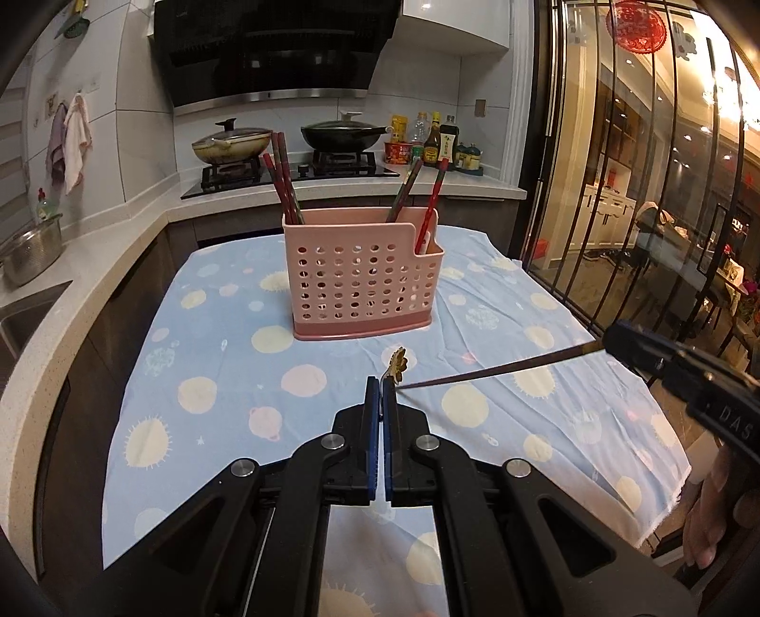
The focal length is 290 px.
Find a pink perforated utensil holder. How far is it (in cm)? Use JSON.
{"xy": [357, 277], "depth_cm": 31.8}
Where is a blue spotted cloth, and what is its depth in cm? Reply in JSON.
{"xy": [223, 384], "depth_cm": 27.8}
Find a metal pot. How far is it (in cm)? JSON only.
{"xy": [233, 144], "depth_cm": 77.7}
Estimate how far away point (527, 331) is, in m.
0.391
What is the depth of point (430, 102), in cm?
124.1
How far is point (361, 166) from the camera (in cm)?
101.2
